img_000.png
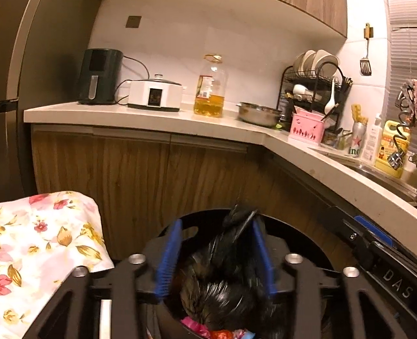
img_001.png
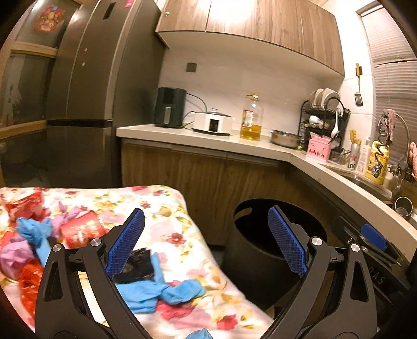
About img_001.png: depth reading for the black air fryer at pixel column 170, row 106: 1049 millimeters
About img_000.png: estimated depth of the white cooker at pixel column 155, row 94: 829 millimeters
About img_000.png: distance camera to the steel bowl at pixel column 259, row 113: 1035 millimeters
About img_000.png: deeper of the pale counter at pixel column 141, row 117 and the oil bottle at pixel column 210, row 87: the oil bottle
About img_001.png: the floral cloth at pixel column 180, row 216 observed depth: 396 millimeters
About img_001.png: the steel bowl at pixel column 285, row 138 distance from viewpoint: 1077 millimeters
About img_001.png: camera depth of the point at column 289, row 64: 1033 millimeters
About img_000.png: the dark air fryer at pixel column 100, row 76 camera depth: 805 millimeters
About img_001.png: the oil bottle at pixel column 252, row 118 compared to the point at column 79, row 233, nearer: the point at column 79, row 233
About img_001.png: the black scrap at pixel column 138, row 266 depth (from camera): 180 millimeters
